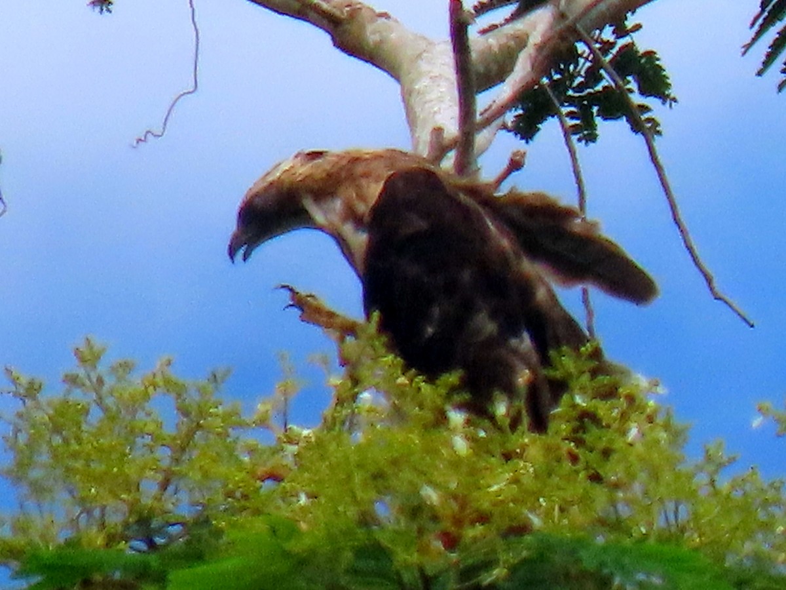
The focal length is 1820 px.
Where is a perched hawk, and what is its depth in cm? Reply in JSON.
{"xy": [449, 263], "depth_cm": 185.7}
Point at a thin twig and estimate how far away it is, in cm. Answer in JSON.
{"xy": [664, 181], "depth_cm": 219.5}
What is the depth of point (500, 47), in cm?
249.9
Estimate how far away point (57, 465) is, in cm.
127.0
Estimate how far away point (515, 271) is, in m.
1.89
